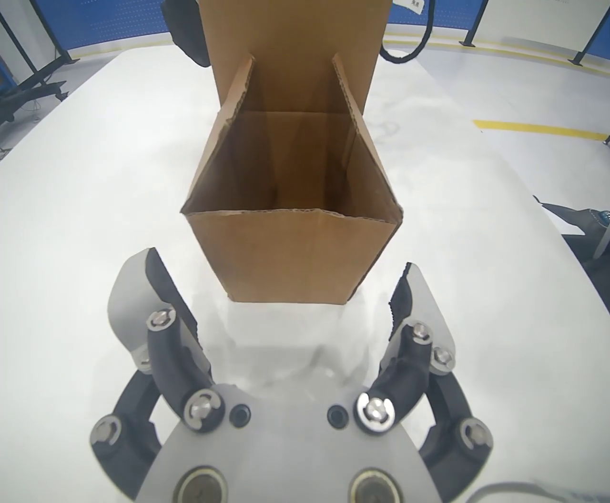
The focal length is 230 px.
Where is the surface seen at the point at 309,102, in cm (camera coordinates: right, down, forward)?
(0.9, -7.7, 11.2)

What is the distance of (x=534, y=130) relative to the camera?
4.560 ft

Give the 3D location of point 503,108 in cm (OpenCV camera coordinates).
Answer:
(155.2, -108.4, 153.7)

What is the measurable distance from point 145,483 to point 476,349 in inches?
6.86

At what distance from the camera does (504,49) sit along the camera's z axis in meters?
2.32

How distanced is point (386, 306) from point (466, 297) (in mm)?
61

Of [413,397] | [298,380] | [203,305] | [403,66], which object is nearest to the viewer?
[413,397]

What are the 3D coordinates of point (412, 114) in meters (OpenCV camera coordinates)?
(0.165, -0.194, 0.302)

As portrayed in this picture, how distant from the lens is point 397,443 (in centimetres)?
5.2

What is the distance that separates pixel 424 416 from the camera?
0.385 ft

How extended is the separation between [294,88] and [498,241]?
0.20 m

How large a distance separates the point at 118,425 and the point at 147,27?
3535 millimetres

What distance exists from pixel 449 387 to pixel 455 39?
3.80m

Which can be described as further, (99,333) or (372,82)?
(372,82)

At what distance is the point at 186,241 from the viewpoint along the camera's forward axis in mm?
178

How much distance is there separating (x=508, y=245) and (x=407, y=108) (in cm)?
23.5

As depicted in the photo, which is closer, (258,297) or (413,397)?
(413,397)

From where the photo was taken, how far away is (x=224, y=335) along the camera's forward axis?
5.50 inches

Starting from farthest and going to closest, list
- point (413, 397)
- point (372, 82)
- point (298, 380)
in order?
point (372, 82)
point (298, 380)
point (413, 397)

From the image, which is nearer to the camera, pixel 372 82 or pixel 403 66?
pixel 372 82

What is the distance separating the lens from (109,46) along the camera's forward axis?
7.476 feet

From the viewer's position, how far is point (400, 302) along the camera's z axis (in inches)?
4.05

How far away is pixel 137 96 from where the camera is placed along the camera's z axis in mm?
318
